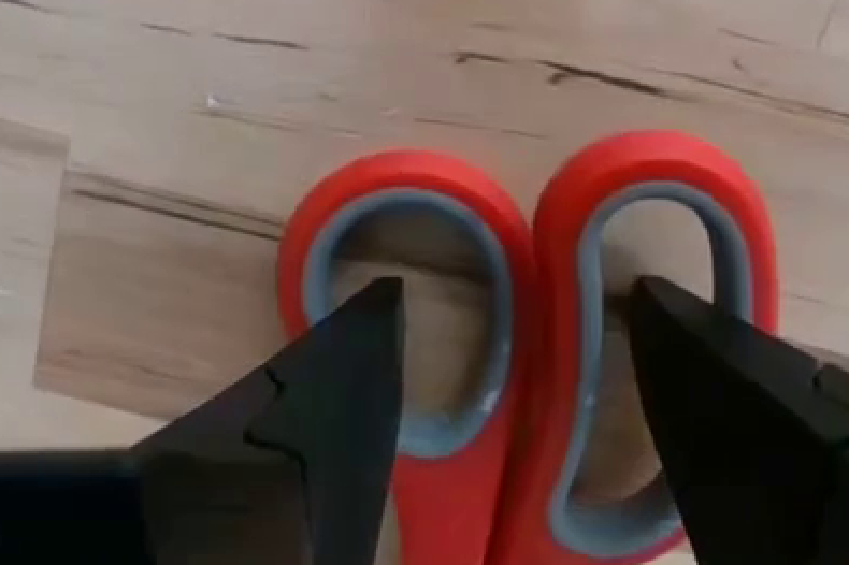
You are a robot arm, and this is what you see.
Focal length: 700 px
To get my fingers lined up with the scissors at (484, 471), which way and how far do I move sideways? Left: 7 millimeters.
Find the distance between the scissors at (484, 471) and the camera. Approx. 102 millimeters.
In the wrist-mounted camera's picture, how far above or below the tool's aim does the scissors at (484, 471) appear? Down: 19 millimeters.
